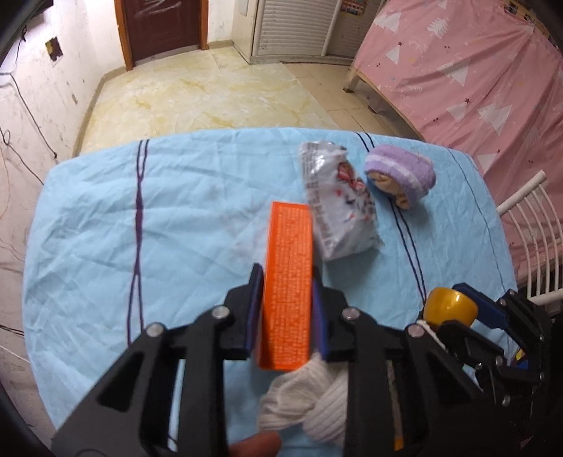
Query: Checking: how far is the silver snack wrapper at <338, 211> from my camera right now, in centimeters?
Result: 11.5 cm
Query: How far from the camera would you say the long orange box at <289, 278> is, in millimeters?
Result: 105 mm
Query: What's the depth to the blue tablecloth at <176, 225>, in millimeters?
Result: 128 mm
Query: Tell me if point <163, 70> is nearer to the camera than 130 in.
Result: yes
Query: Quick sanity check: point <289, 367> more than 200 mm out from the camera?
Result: no
